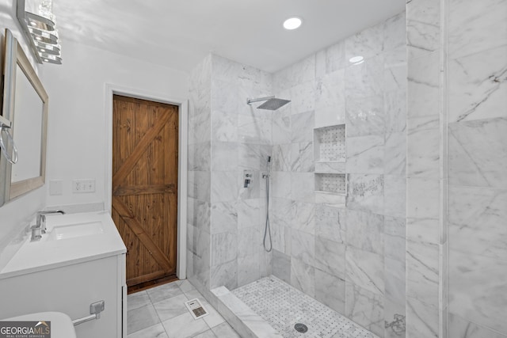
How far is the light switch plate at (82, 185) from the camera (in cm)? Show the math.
Edges: (72, 186), (95, 185)
Physical span ≈ 21.4 cm
Apparent span = √((95 − 72)² + (186 − 185)²) = 23 px
Focal length ≈ 230 px
Distance from the camera = focal length × physical span / apparent span = 230 × 21.4 / 23 = 214.0 cm
